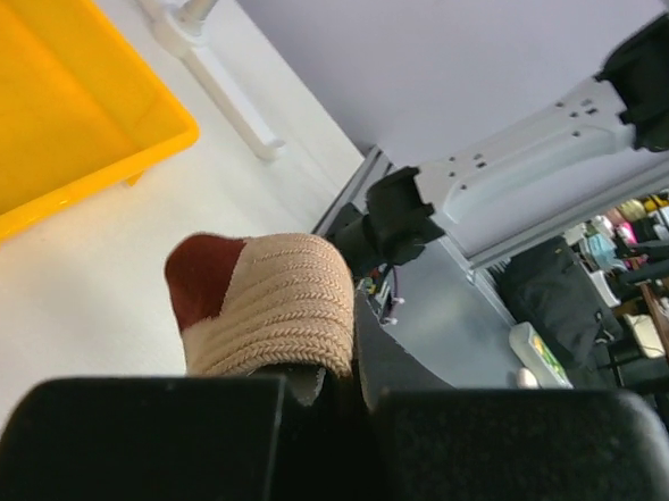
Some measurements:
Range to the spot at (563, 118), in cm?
Approximately 39.1 centimetres.
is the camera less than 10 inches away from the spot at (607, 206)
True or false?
False.
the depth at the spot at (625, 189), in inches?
Approximately 27.8 inches.
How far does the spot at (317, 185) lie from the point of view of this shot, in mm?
Approximately 616 millimetres.
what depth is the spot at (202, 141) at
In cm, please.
Approximately 49.2 centimetres.
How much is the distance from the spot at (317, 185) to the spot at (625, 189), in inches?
Approximately 20.0 inches.
